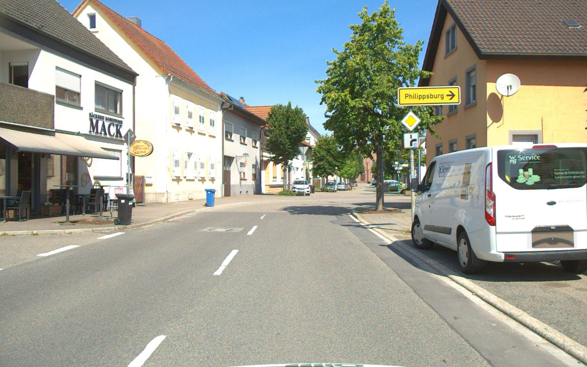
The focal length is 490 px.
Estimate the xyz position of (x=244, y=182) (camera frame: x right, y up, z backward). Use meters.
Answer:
(-4.84, -0.15, -44.31)

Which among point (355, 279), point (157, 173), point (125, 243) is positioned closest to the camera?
point (355, 279)

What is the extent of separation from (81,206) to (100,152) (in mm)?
2666

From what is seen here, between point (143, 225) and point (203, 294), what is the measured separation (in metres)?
10.0

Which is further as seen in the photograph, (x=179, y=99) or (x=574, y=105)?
(x=179, y=99)

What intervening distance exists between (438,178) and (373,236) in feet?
14.3

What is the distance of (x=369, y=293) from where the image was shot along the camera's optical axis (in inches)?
270

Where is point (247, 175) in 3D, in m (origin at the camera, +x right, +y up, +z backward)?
(-4.67, 0.41, -45.42)

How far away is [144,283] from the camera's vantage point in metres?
7.29

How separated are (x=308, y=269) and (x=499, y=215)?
10.7 feet

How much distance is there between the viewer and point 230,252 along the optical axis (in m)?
10.5

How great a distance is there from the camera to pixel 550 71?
65.0 ft

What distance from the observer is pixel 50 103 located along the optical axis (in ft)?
58.5

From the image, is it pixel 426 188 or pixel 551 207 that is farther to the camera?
pixel 426 188

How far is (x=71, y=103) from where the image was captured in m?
20.1

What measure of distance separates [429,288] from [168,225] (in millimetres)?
11921

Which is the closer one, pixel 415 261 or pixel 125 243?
pixel 415 261

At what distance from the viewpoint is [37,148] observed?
15747 mm

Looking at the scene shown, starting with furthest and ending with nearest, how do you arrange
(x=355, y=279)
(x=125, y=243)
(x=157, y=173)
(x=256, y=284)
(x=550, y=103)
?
(x=157, y=173), (x=550, y=103), (x=125, y=243), (x=355, y=279), (x=256, y=284)

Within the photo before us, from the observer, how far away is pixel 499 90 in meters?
19.2

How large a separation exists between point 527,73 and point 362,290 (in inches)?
635

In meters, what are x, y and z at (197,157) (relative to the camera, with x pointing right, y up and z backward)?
(-6.88, 1.48, -33.72)

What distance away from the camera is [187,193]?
31.9 meters
